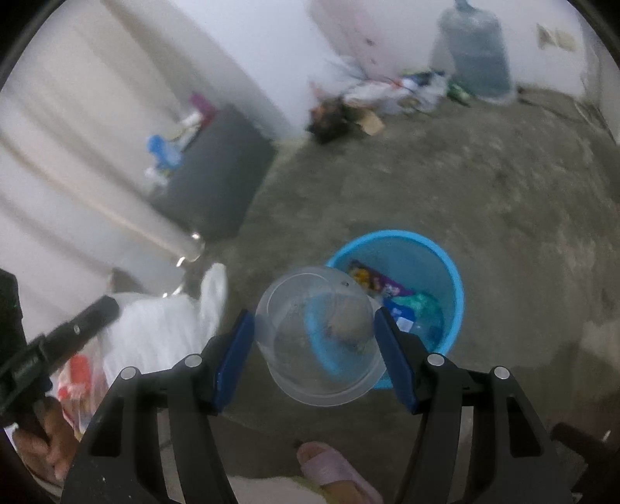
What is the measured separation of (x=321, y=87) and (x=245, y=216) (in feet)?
2.173

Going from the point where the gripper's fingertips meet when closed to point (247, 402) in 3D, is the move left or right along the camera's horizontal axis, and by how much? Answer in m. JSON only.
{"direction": "left", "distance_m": 0.188}

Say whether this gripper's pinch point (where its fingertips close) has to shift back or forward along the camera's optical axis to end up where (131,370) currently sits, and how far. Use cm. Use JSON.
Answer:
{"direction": "back", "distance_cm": 6.4}

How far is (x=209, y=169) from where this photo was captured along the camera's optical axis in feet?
2.571

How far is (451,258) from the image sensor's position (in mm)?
432

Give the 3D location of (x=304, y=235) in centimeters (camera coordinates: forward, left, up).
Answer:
(68.3, 3.8, 5.7)

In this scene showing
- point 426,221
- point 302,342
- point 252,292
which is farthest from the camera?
point 252,292

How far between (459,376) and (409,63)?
1.134 meters

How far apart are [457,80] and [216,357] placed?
961 mm

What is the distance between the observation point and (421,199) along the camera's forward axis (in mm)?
531

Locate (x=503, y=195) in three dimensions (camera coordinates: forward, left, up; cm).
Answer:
(41.5, -42.8, 13.8)

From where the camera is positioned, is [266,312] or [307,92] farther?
[307,92]

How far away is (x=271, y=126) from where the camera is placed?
974 millimetres

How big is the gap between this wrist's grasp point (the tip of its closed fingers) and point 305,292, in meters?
0.018

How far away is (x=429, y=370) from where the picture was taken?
0.238 feet

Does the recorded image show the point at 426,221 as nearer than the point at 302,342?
No

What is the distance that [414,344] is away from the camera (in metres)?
0.090

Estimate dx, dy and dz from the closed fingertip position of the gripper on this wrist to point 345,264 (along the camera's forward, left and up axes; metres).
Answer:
(0.228, -0.041, 0.022)

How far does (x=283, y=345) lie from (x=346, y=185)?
0.630 metres

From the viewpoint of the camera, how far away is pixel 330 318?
124 mm

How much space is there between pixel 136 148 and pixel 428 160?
3.608ft

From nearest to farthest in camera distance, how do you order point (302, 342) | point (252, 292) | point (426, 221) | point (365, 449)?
1. point (302, 342)
2. point (365, 449)
3. point (426, 221)
4. point (252, 292)

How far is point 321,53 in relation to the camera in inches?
32.80

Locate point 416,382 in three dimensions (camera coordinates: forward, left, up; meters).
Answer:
(0.070, -0.035, -0.045)

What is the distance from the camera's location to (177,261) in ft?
3.415

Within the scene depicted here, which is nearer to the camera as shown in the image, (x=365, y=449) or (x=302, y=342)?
(x=302, y=342)

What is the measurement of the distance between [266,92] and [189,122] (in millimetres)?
332
